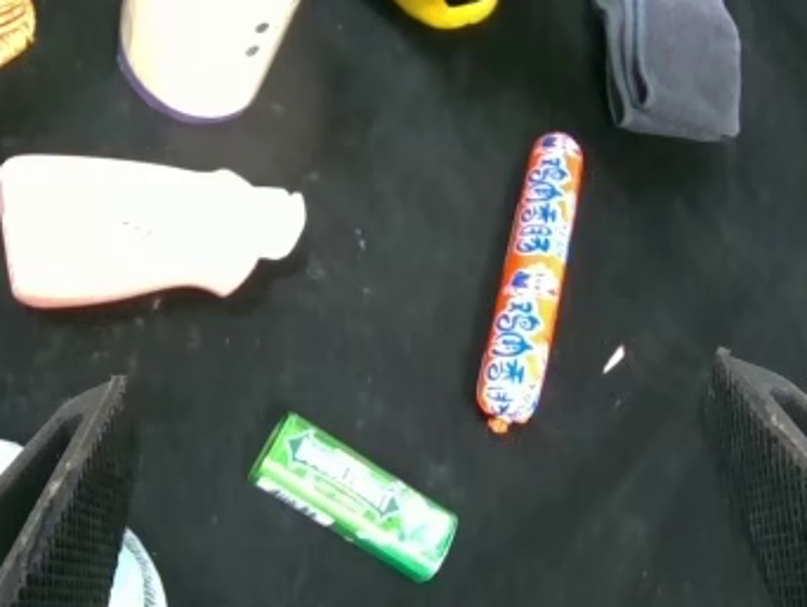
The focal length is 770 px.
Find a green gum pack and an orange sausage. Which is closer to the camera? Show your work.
Green gum pack: at (355, 494), depth ≈ 29.0 cm
Orange sausage: at (529, 277), depth ≈ 35.2 cm
Depths: 29.0 < 35.2
Closer: green gum pack
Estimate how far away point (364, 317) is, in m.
0.34
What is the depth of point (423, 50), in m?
0.40
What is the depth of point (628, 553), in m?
0.36
